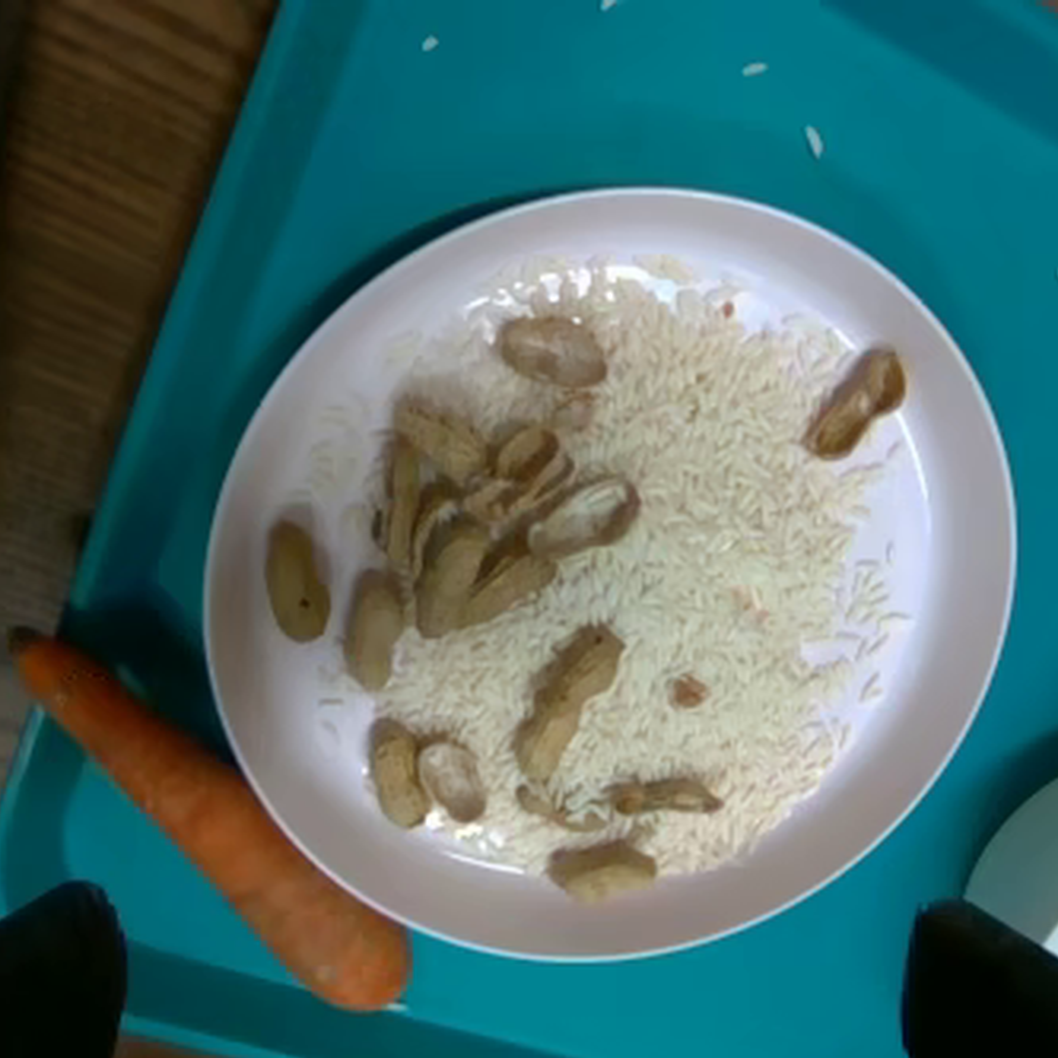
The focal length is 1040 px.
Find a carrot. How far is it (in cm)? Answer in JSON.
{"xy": [341, 948], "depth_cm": 24.5}
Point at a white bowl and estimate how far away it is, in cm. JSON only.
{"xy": [490, 907], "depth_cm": 26.2}
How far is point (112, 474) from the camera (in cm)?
21.3
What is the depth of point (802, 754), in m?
0.269
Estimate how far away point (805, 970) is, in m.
0.302
